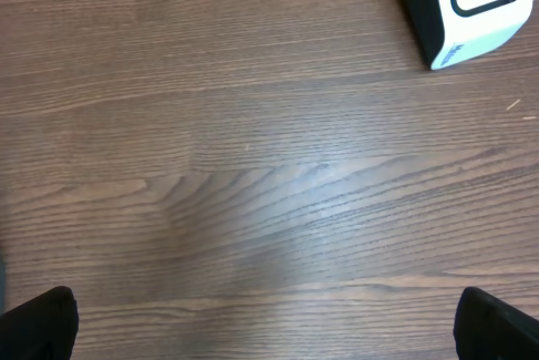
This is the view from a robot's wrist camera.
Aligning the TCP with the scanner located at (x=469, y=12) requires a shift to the right.
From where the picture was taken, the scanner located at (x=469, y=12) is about 32cm away.
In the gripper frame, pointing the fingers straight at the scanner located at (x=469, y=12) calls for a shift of 19cm to the right and 7cm up.
